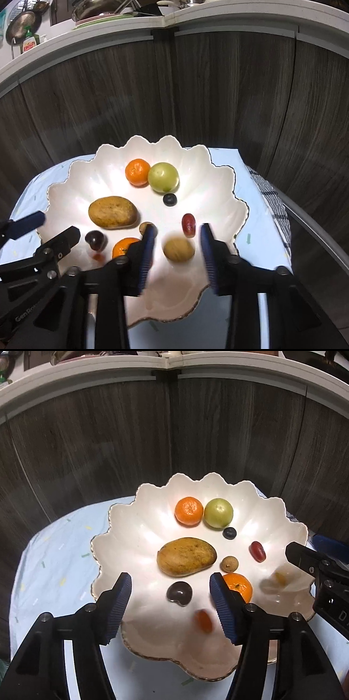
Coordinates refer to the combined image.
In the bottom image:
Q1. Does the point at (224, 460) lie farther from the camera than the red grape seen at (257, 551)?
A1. Yep

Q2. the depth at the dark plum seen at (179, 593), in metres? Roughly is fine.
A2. 0.17m

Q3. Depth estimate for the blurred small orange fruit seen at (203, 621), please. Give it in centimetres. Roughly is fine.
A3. 17cm

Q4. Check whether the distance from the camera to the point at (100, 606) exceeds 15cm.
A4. Nope

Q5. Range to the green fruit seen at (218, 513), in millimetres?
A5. 243mm

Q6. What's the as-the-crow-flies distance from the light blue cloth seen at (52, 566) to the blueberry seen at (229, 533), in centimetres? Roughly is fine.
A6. 30cm

